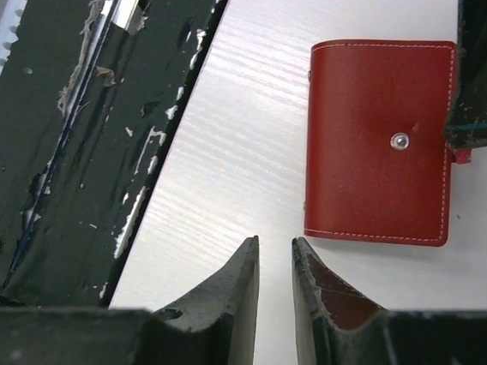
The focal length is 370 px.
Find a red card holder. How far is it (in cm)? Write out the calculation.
Location: (382, 80)
Edge pixels: (375, 241), (384, 41)
Size in pixels = sqrt((384 - 375)^2 + (241 - 41)^2) = 200 px
Actual size: about 10.3 cm
Distance from the camera = focal length * actual size / size in pixels = 370 * 10.3 / 200 = 19.1 cm
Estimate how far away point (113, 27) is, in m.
0.23
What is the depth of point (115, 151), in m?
0.23
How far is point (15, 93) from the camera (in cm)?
22.8
